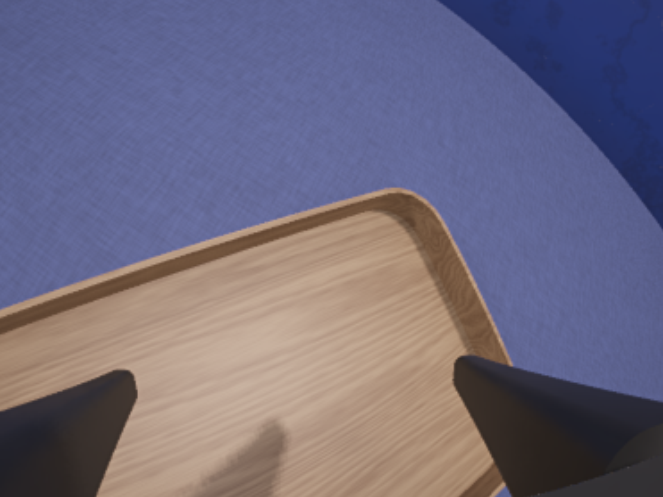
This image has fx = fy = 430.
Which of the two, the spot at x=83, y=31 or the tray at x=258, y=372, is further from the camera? The spot at x=83, y=31.
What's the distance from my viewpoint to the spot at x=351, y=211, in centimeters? 21.4 cm.
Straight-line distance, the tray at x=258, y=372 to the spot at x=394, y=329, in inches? 2.9 in.
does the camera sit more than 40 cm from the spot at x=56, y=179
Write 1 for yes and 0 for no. 0
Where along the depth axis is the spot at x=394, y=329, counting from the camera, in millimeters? 208 mm.
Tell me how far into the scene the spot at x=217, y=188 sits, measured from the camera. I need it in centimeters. 19.7 cm.
